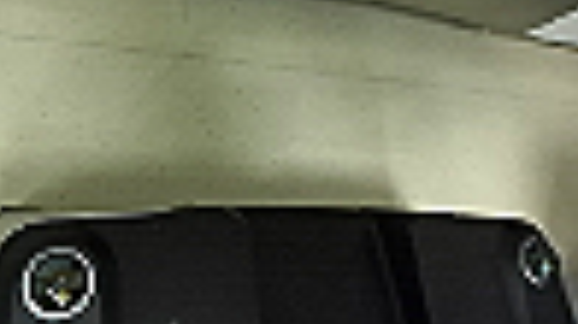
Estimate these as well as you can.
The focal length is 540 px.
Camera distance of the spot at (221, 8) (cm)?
Roughly 87.8 cm
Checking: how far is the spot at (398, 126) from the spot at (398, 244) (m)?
Roughly 0.445 m
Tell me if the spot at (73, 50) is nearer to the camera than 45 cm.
Nope
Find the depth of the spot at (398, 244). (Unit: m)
Roughly 0.614 m
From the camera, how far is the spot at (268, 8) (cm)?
Roughly 92.6 cm
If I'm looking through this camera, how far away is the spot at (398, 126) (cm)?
Roughly 102.1 cm
